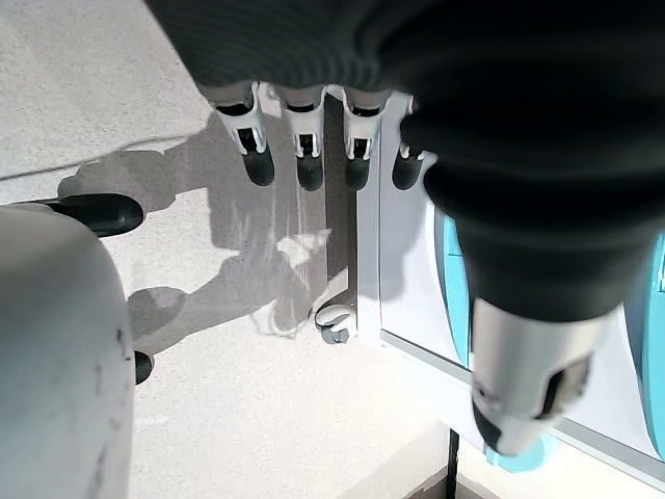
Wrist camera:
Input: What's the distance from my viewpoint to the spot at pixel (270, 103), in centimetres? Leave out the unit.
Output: 69.1
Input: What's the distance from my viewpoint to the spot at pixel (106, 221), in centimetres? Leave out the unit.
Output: 54.0
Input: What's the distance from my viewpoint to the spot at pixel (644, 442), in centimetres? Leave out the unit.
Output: 33.5
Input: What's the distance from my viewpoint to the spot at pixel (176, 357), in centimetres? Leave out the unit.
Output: 66.8
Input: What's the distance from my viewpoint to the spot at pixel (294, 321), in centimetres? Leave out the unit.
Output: 80.5
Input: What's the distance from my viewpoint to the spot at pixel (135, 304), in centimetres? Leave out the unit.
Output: 61.3
